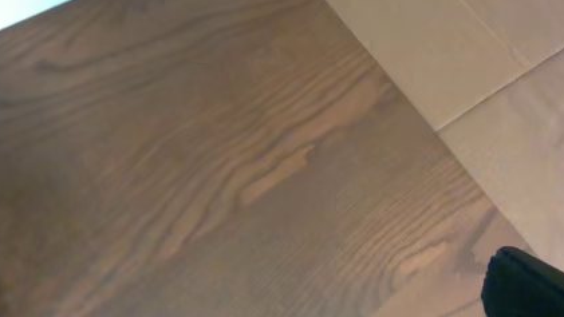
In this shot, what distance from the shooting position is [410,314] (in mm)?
522

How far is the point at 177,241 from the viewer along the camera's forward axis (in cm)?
48.6

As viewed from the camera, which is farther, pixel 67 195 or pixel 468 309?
pixel 468 309

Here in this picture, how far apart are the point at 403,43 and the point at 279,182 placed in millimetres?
238

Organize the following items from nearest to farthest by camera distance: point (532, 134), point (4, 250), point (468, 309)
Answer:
point (4, 250) → point (532, 134) → point (468, 309)

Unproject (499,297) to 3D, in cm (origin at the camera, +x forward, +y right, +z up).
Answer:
(9.8, 4.6, -2.9)

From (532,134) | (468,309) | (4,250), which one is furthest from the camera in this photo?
(468,309)

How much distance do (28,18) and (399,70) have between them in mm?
492

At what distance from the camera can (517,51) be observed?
445 mm

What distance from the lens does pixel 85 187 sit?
18.87 inches

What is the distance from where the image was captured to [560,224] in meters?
0.524

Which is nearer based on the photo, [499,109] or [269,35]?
[499,109]

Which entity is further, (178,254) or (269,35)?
(269,35)

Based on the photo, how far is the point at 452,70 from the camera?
522mm

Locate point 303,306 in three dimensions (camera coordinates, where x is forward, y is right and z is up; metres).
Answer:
(0.497, 0.022, -0.164)

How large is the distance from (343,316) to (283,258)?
0.091 metres

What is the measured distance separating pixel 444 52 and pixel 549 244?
0.866ft

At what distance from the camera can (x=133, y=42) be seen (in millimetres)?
545

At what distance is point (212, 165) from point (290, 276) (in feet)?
0.513

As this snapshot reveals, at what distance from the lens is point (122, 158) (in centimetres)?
49.9

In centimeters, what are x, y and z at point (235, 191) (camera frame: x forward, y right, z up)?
(51.7, -5.7, -3.9)

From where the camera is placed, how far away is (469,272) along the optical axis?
55.5 cm

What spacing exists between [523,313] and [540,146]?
1.510 feet
